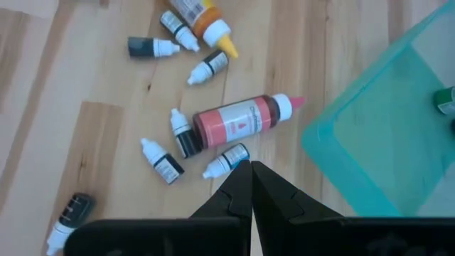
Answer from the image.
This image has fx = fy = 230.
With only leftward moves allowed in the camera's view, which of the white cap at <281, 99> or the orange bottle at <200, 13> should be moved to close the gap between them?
the white cap
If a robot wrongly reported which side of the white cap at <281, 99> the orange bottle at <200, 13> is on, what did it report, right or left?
right
